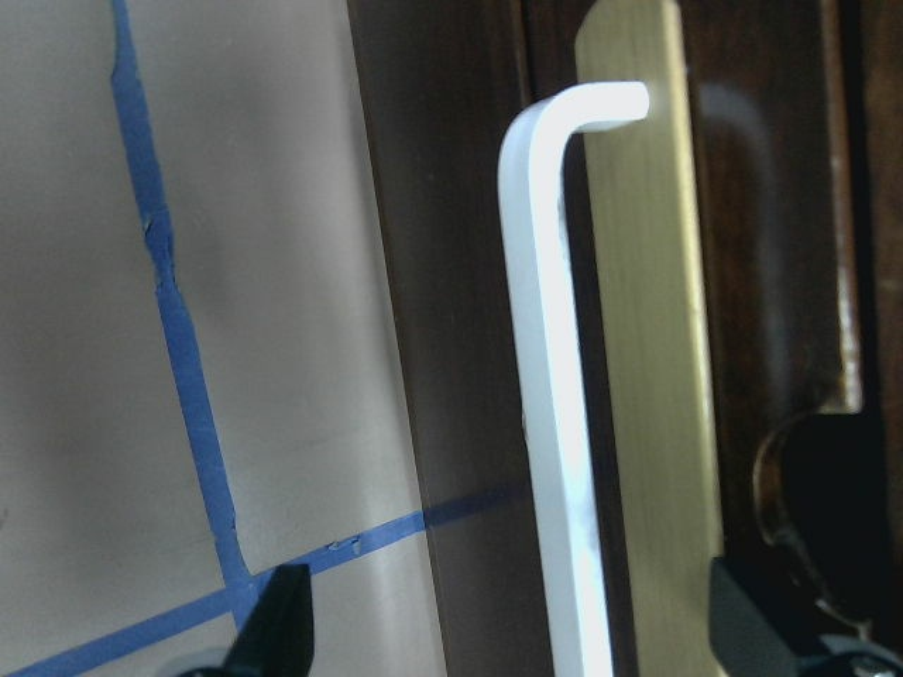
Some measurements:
What vertical jog, in the tool frame, puts the fingertips in line with the white handle at 545,397 (inches)? A rough figure will do.
2 inches up

in gripper frame, up/down to the brass plate at 649,351 (inches)? A rough figure will do.
2 inches up

Test item: indicate whether the brass plate at 649,351 is located left or right of the gripper.
Right

depth of the white handle at 545,397
Answer in inches. A rough figure will do.
5 inches

